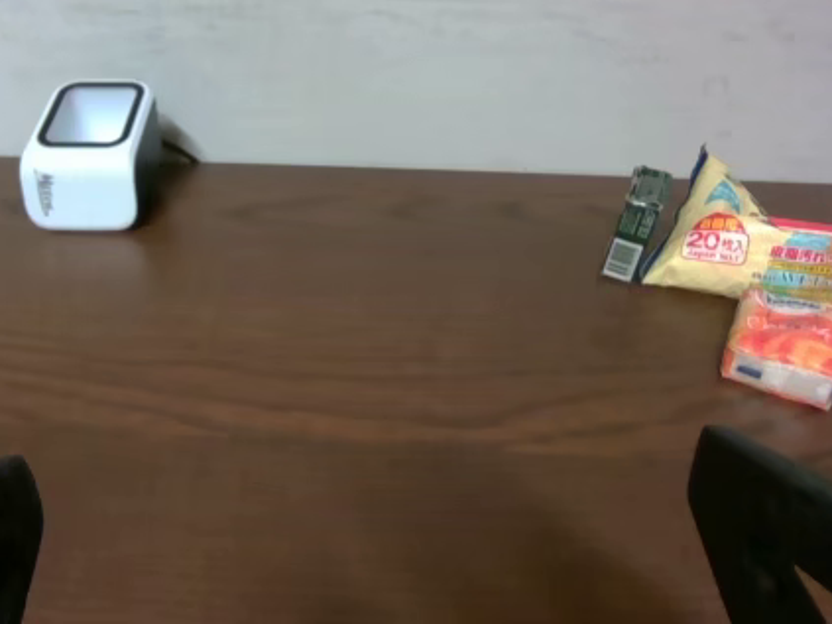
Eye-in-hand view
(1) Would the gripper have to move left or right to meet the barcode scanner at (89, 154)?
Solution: left
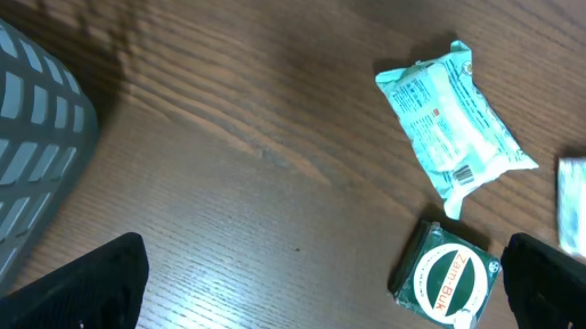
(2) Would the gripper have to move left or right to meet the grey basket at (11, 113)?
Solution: left
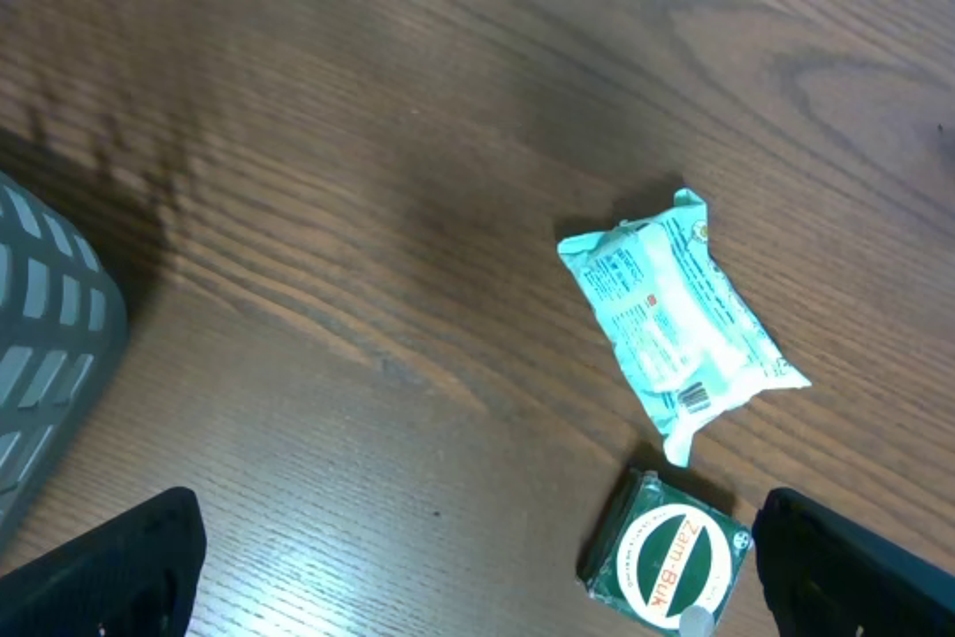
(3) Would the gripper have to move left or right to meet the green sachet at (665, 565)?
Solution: right
